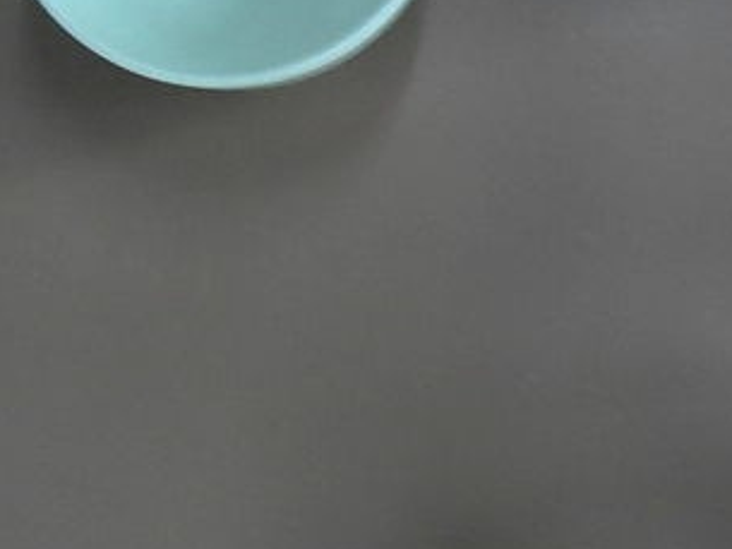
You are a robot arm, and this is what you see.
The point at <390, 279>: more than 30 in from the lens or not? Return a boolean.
false
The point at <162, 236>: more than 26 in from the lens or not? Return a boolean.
false
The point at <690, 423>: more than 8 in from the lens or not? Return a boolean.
true
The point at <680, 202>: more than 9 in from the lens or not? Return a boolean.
true
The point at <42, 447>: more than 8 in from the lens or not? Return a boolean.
true
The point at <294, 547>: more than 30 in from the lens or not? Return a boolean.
false
